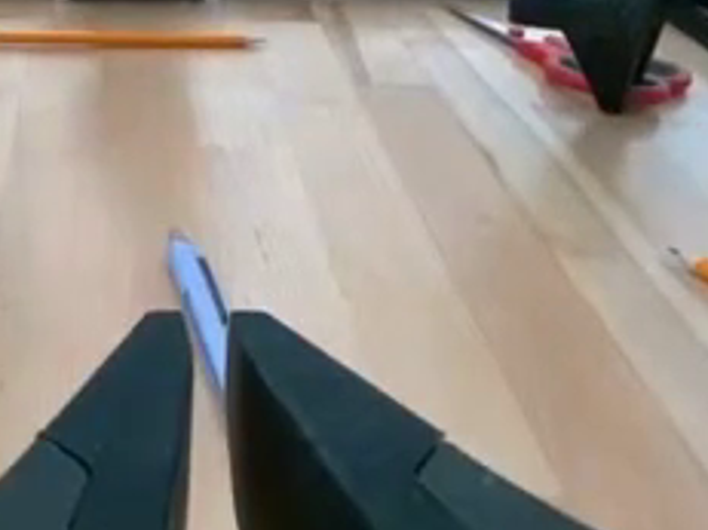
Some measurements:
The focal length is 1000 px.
Input: Which of the two, the spot at column 691, row 323 or the spot at column 68, row 427, is further from the camera?
Output: Checking the spot at column 691, row 323 against the spot at column 68, row 427, the farther from the camera turns out to be the spot at column 691, row 323.
Input: how much deeper in the frame is the spot at column 516, row 246 than the spot at column 403, row 470
Output: Relative to the camera, the spot at column 516, row 246 is deeper than the spot at column 403, row 470 by 37.8 centimetres.
Input: Give me the depth of the spot at column 240, row 366.
Output: From where the picture was taken, the spot at column 240, row 366 is about 9.6 centimetres away.
Input: Say whether the spot at column 139, row 84 sits closer to the lens than the spot at column 363, row 494 does.
Output: No
Input: In three-dimensional space, how far apart are the spot at column 139, row 84 and the spot at column 403, row 470?
Output: Going straight from the spot at column 139, row 84 to the spot at column 403, row 470 covers 50.9 centimetres.
Input: For the log: distance between the spot at column 240, row 366 and the spot at column 363, row 494?
Output: Straight-line distance, the spot at column 240, row 366 to the spot at column 363, row 494: 2.9 centimetres.
